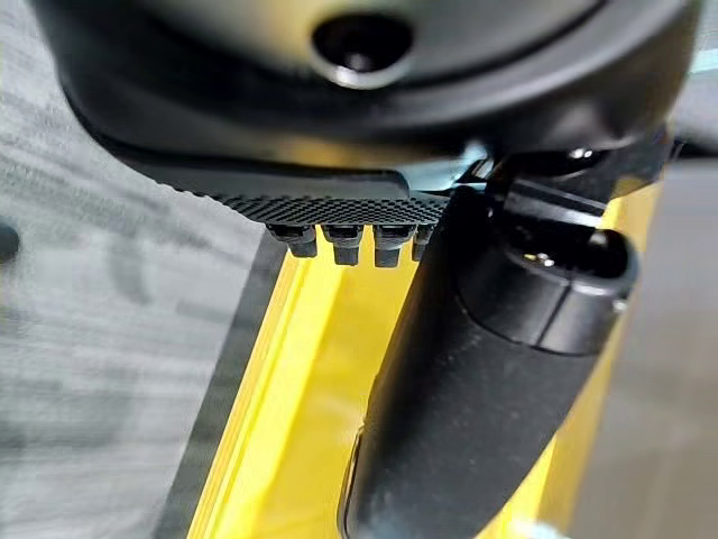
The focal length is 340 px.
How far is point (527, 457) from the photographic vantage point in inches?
3.22

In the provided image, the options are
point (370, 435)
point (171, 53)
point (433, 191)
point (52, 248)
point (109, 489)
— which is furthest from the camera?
point (109, 489)

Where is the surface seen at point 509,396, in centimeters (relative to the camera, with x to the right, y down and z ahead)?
(3.0, 2.5, 7.5)

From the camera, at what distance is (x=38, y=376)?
0.49m

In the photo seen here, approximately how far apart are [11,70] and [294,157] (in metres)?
0.64

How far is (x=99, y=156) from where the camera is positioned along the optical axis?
509 mm

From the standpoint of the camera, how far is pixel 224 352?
0.70 meters

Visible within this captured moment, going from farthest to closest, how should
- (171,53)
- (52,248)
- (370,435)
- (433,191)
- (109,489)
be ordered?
(109,489) > (52,248) > (370,435) > (433,191) > (171,53)

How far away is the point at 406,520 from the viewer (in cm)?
10.1

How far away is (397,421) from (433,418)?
11 mm

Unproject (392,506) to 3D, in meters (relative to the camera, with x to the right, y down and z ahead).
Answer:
(0.005, 0.066, 0.100)

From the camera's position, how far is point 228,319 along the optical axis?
0.69 metres

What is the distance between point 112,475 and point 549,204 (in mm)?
784

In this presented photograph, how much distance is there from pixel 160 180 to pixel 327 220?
5.3 centimetres

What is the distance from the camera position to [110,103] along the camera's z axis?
53 mm

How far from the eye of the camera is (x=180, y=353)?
2.075ft

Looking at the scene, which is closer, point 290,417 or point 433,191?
point 433,191

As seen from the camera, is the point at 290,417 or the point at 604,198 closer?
the point at 604,198

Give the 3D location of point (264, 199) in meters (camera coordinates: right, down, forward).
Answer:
(-0.027, -0.020, 0.082)

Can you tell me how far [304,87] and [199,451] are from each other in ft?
2.67

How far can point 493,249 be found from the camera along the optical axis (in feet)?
0.21

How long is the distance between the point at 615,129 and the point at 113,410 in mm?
739

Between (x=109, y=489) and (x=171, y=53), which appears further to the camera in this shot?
(x=109, y=489)
